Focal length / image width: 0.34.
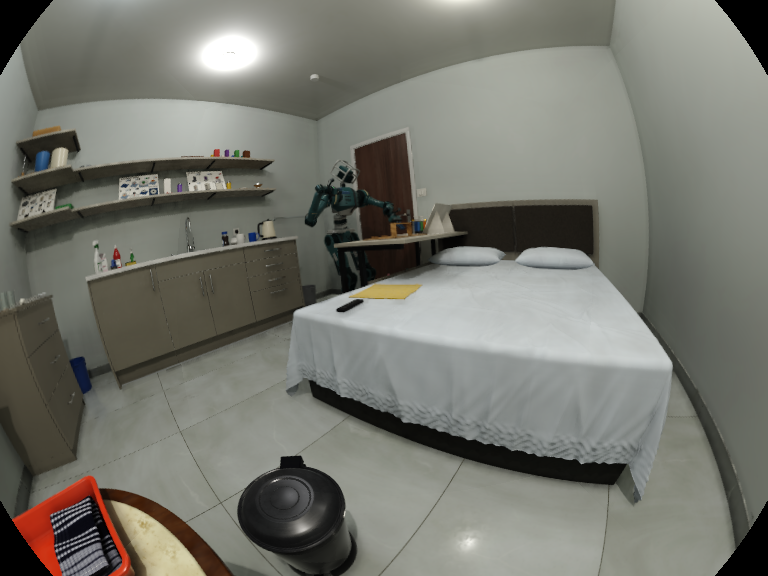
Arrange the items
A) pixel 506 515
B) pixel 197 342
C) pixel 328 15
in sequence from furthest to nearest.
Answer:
pixel 197 342
pixel 328 15
pixel 506 515

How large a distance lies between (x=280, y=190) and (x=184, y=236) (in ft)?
4.519

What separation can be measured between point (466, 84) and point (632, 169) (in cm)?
183.3

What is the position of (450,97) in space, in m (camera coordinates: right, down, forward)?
(0.704, -2.016, 2.233)

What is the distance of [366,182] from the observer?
3.128m

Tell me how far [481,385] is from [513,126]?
240.1 cm

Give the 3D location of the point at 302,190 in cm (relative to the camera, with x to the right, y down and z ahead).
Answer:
(-112.1, -134.1, 335.3)

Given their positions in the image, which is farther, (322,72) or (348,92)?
(348,92)

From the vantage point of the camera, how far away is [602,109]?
4.599ft

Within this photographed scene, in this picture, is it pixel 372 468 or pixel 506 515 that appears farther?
pixel 372 468

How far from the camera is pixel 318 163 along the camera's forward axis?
11.552 feet

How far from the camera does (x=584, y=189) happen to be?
1758 mm

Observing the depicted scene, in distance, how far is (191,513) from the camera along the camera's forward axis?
52.8 cm

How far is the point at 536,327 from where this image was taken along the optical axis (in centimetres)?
77.7

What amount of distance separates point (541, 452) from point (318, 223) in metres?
3.645

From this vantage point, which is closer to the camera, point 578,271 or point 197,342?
point 578,271

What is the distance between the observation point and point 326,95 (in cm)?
264.1

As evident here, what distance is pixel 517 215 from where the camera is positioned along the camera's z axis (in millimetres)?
2116

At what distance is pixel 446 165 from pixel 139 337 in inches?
127.42

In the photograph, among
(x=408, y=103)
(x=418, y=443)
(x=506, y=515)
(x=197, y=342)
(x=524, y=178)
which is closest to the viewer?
(x=506, y=515)

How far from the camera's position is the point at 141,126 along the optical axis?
1.496 meters

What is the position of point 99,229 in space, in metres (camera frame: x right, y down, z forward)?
(-2.624, -0.540, 1.369)

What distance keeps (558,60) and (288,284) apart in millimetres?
3627
